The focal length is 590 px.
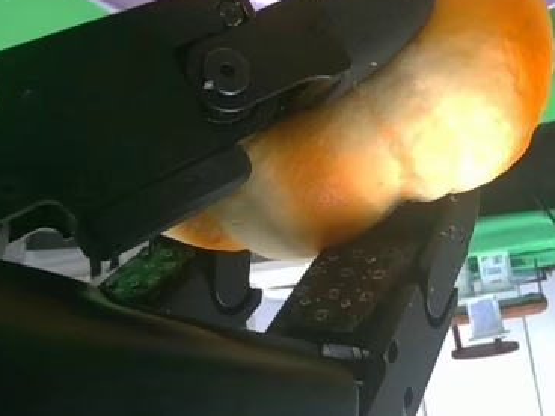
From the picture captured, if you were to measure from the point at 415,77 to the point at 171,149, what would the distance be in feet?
0.144

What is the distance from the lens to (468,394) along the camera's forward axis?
1.821 m

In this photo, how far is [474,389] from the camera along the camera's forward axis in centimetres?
181.7

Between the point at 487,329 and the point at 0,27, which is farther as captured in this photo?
the point at 487,329

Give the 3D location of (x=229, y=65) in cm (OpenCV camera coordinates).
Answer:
(-0.6, -1.9, 8.1)

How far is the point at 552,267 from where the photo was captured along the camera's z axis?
4.847 feet

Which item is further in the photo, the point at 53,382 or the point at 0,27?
the point at 0,27

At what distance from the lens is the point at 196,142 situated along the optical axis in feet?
0.260

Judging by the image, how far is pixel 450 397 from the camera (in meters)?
1.843

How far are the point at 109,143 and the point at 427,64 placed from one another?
0.053 m

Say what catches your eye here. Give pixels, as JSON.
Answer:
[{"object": "held roll", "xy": [413, 130]}]

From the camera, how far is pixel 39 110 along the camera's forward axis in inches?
2.90

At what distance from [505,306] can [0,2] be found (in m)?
0.837

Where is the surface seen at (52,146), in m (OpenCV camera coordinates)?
(-0.026, -0.007, 0.073)

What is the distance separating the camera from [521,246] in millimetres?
782

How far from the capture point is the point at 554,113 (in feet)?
1.436

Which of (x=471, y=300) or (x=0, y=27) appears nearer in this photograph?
(x=0, y=27)
